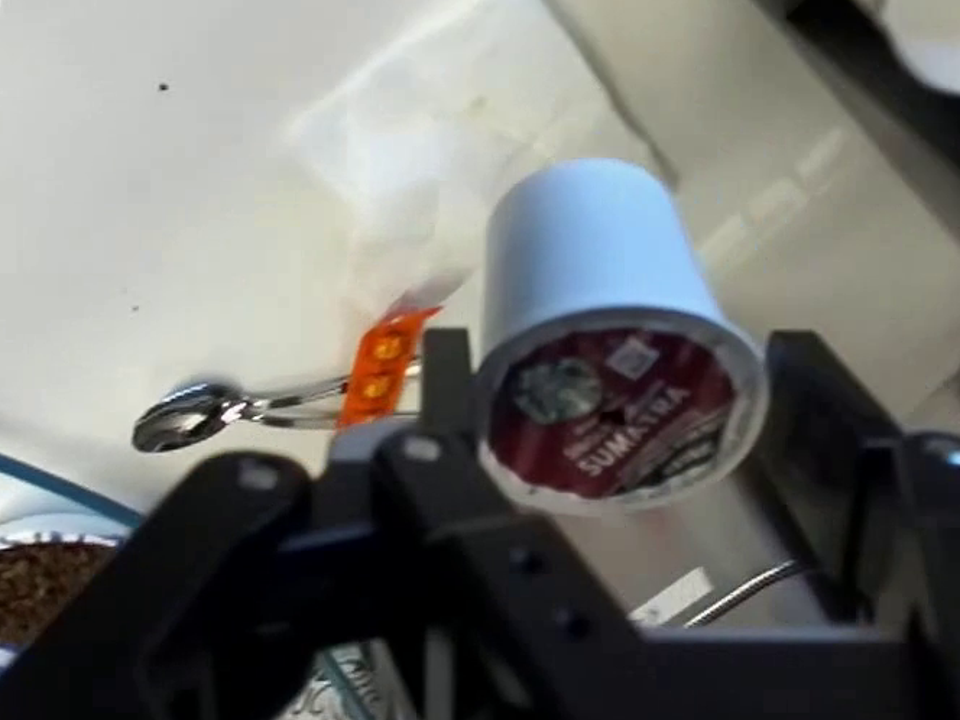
The shiny metal spoon at x=201, y=405 is the goal; which way does the coffee pod at x=619, y=380 move relative to the camera: farther or closer?
farther

Do you think the coffee pod at x=619, y=380 is too wide for the gripper fingers if they open to 2 cm? (Y/N)
Y

Right or left? Which way must the shiny metal spoon at x=201, y=405 be moved for it to appear horizontally centred in the photo?
right

Someone wants to drag the shiny metal spoon at x=201, y=405 to the coffee pod at x=619, y=380. Do they drag it right or left in the picture?
right

